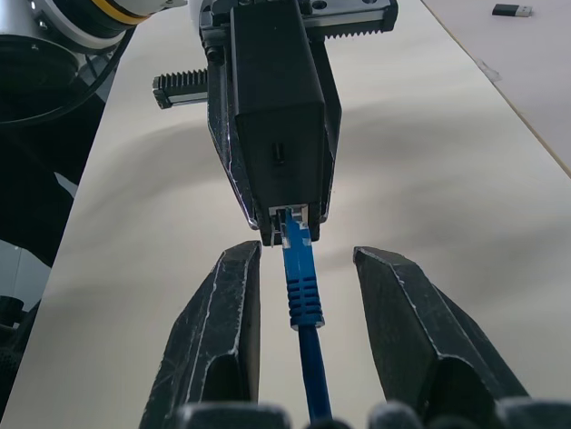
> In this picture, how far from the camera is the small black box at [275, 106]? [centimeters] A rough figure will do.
Roughly 8cm
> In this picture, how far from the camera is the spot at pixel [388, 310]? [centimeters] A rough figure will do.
Roughly 8cm
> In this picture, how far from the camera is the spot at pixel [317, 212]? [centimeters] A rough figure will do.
Roughly 11cm
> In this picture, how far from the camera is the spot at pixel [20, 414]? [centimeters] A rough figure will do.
Roughly 21cm
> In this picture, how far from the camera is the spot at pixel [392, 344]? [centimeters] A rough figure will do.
Roughly 7cm
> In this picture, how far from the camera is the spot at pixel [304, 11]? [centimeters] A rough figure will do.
Roughly 12cm
